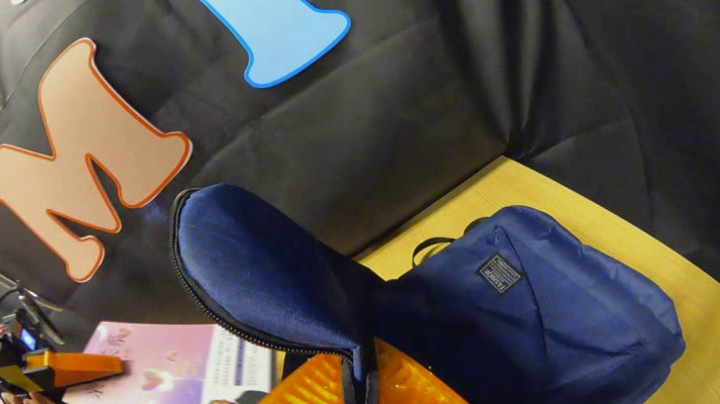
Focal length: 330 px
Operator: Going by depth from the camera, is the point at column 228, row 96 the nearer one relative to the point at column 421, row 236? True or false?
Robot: true
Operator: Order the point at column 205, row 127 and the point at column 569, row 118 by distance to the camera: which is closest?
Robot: Depth-wise, of the point at column 205, row 127 and the point at column 569, row 118, the nearer is the point at column 205, row 127.
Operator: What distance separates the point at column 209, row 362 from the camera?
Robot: The scene depth at the point at column 209, row 362 is 18.4 inches.
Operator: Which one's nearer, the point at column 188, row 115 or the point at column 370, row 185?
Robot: Between the point at column 188, row 115 and the point at column 370, row 185, the one that comes first in depth is the point at column 188, row 115.
